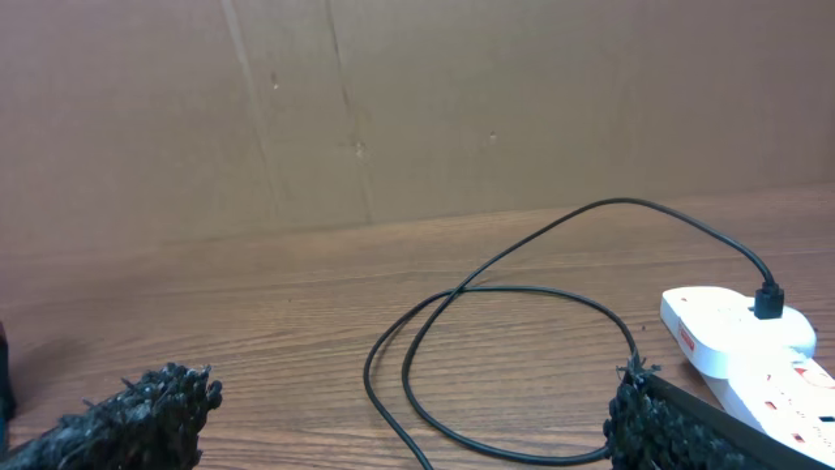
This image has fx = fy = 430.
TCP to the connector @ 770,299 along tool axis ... 6 inches
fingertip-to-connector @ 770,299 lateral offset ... Right 9 inches
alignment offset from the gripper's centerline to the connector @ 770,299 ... Right 9 inches / down 3 inches
